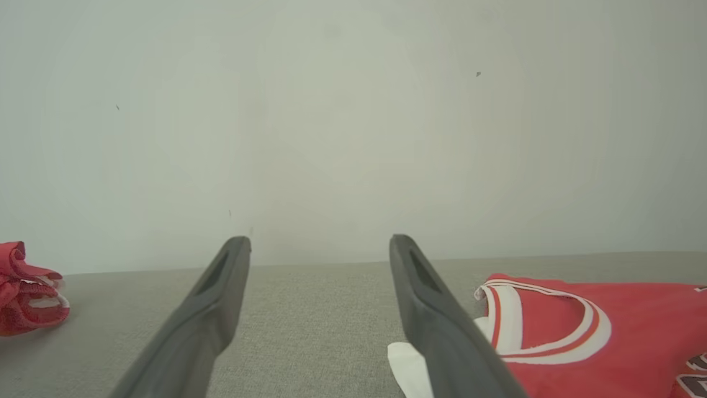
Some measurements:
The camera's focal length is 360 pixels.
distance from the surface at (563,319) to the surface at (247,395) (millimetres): 215
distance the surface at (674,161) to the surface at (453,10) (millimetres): 330
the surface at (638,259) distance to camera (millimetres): 365
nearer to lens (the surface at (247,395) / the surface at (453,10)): surface at (247,395)
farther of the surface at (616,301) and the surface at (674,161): surface at (674,161)
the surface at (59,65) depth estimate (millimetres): 566
